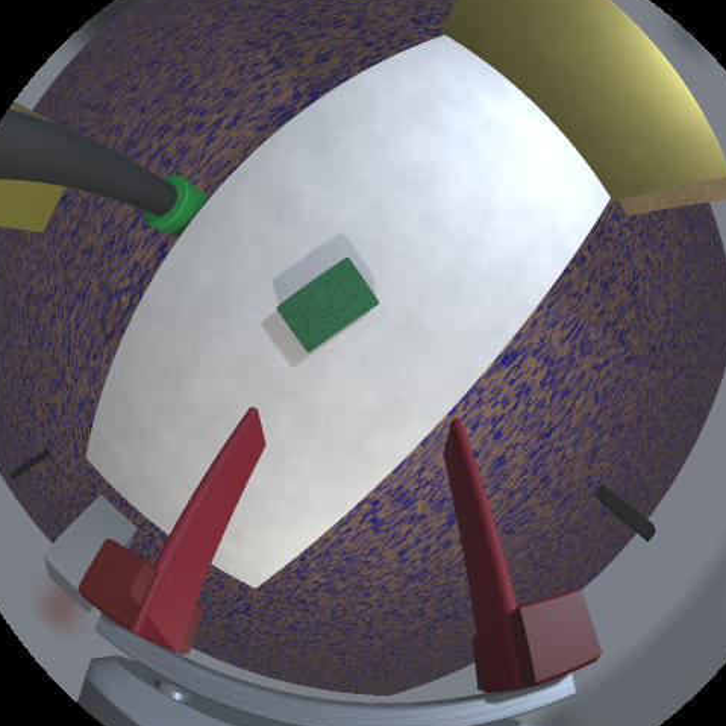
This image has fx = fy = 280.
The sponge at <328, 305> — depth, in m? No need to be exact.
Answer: Approx. 0.36 m
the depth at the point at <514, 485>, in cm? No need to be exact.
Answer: Approx. 148 cm
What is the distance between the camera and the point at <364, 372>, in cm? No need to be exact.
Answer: Approx. 40 cm
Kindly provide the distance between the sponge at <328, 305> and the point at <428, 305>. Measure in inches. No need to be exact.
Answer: Approx. 6 in
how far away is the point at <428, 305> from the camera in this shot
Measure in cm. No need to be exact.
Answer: Approx. 39 cm
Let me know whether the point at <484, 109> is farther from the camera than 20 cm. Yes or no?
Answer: Yes
